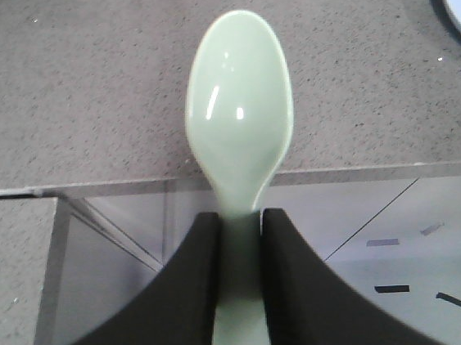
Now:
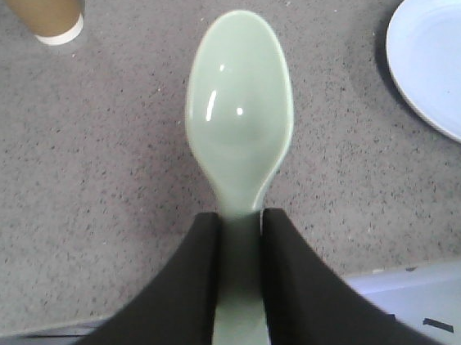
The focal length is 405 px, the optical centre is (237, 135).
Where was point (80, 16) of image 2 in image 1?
out of view
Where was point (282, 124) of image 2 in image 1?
moved
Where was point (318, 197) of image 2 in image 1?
[369, 102]
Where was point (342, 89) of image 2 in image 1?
[397, 16]
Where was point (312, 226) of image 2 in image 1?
[361, 124]
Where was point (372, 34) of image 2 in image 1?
out of view
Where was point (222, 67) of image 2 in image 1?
moved
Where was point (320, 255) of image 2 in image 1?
[368, 147]
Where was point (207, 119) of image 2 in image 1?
moved
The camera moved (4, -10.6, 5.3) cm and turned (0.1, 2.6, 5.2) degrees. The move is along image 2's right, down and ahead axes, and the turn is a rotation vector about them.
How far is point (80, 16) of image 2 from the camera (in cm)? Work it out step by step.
In image 1: out of view, so can't triangulate
Estimated depth ≈ 48.5 cm
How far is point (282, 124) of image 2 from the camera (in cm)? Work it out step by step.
In image 1: it moved, so can't triangulate
Estimated depth ≈ 14.9 cm
